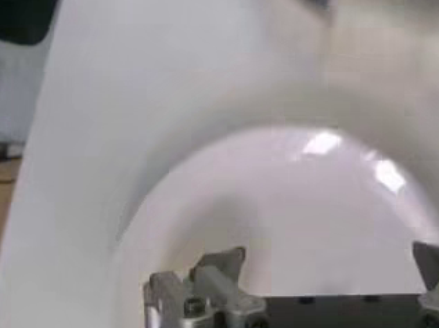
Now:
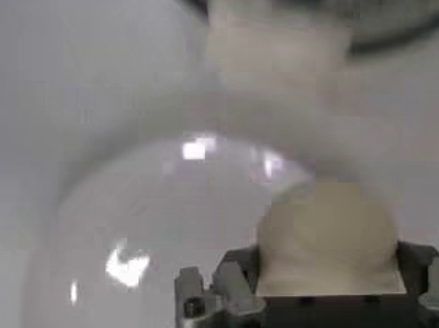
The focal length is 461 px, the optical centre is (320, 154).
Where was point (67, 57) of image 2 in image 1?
[139, 48]
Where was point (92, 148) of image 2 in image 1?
[168, 142]
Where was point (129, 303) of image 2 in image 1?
hidden
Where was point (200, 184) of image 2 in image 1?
[279, 177]
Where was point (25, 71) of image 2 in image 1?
[98, 63]
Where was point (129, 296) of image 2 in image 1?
hidden
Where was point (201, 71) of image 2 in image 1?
[275, 59]
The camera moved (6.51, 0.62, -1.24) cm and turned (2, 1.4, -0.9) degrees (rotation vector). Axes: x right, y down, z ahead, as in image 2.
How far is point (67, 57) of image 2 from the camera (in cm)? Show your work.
Same point in image 1: (139, 48)
Lens distortion: small
With the camera's turn undone = (139, 48) rotated by (-2, -1.4, 0.9) degrees = (129, 61)
Parallax in x = 129 - 67 = 62 px
Pixels from centre = 129 - 320 = -191 px
Depth = (focal length * move right - pixels from centre * move ahead) / parallax = (461 * 6.51 - (-191) * (-1.24)) / 62 = (3001.11 - 236.84) / 62 = 2764.27 / 62 = 44.6 cm
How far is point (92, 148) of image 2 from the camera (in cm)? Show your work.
Same point in image 1: (168, 142)
Lens distortion: small
With the camera's turn undone = (168, 142) rotated by (-2, -1.4, 0.9) degrees = (156, 156)
Parallax in x = 156 - 92 = 64 px
Pixels from centre = 156 - 320 = -164 px
Depth = (focal length * move right - pixels from centre * move ahead) / parallax = (461 * 6.51 - (-164) * (-1.24)) / 64 = (3001.11 - 203.36) / 64 = 2797.75 / 64 = 43.7 cm
